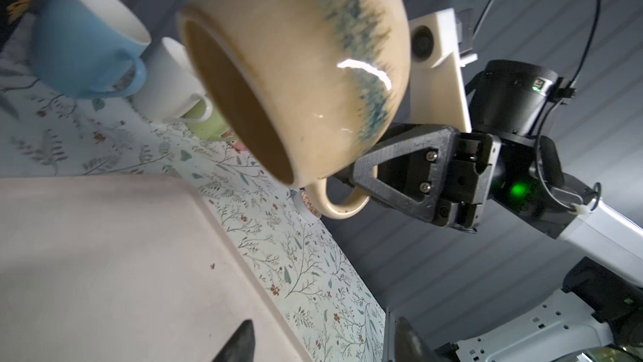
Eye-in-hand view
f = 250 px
Relative distance to fingertips: is the white mug at pixel (171, 92) or the beige cup at pixel (296, 42) closer? Use a full sentence.
If you compare the white mug at pixel (171, 92) and the beige cup at pixel (296, 42), the one nearest the gripper jaws is the beige cup.

Please report the left/right offset of the blue mug at pixel (90, 39) from the gripper. I need it in millimeters. Use a full sentence.
The left-right offset of the blue mug at pixel (90, 39) with respect to the end effector is 241 millimeters left.

What is the remaining forward travel for the fingers to reach the blue mug at pixel (90, 39)? I need it in millimeters. Use a full sentence.
Along the tool axis, the blue mug at pixel (90, 39) sits beyond the tool tip by 231 millimeters.

